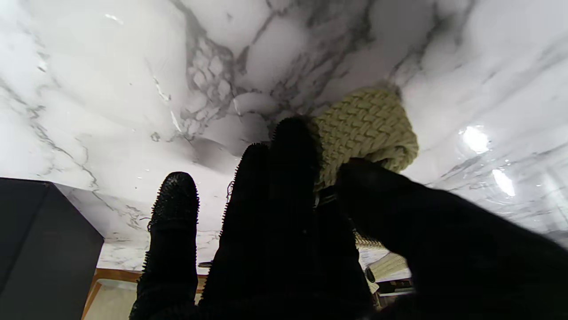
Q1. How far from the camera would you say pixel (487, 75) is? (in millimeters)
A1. Estimated at 108 millimeters.

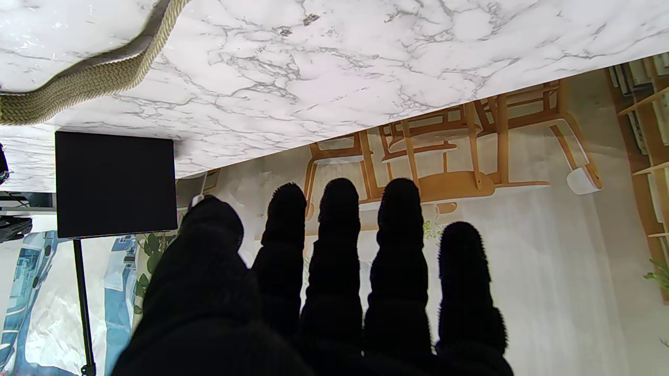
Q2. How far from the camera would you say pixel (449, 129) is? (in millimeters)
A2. Estimated at 606 millimeters.

